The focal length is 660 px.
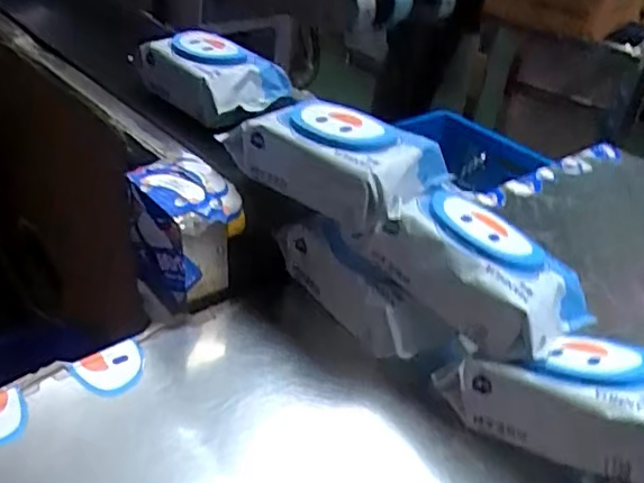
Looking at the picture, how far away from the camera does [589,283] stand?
776 mm

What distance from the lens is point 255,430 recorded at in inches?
20.78

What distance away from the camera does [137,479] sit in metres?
0.48

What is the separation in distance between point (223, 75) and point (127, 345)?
0.960 feet

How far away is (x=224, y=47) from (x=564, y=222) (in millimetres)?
493

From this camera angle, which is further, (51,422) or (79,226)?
(79,226)

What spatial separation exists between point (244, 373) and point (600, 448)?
0.29m

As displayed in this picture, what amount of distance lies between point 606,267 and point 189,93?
527 millimetres

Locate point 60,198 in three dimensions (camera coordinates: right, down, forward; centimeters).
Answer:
(-42.8, -7.1, 107.5)

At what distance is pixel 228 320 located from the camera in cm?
62.5

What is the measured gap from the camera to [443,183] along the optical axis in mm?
602

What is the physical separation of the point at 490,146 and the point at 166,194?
124.3 centimetres

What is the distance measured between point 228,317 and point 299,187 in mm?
141

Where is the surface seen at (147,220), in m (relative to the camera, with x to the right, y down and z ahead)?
(-0.165, -0.020, 0.623)

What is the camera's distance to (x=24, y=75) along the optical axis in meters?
0.92

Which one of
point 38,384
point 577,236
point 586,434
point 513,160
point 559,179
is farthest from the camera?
point 513,160

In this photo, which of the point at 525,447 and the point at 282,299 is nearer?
the point at 525,447

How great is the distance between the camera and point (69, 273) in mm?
1221

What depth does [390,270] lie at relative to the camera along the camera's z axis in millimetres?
579

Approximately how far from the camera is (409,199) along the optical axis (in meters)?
0.58

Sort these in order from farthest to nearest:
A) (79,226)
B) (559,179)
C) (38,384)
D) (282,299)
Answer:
(79,226), (559,179), (282,299), (38,384)

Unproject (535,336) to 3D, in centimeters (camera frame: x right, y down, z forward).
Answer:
(16.6, 7.4, 51.2)

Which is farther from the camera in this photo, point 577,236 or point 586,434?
point 577,236
